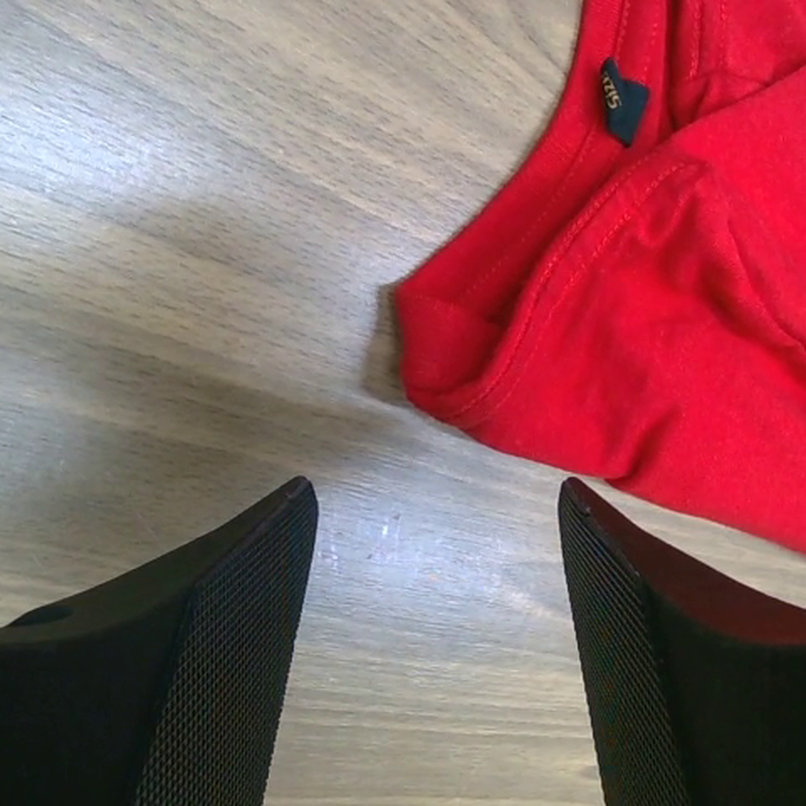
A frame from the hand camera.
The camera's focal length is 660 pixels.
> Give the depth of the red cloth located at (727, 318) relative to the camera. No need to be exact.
20 centimetres
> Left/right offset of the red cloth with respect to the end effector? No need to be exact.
Right by 9 centimetres
